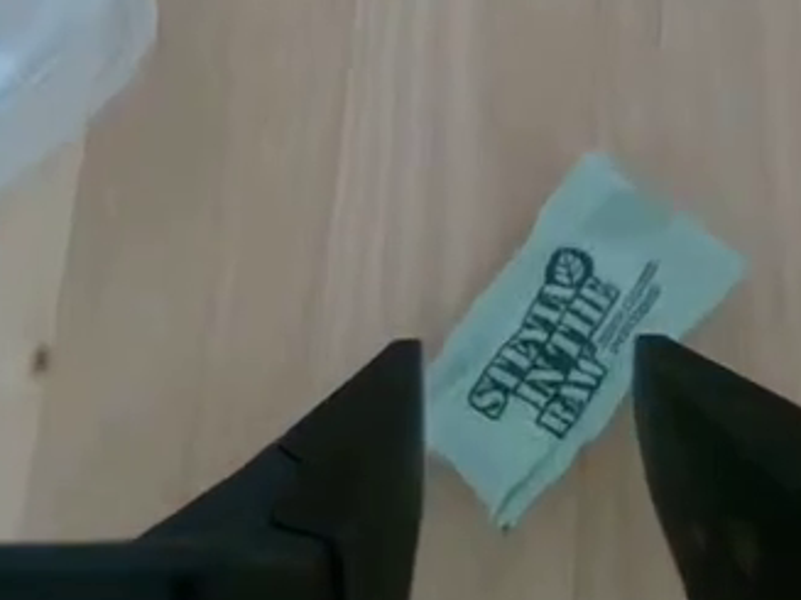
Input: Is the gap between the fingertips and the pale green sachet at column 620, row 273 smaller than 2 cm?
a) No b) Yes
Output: a
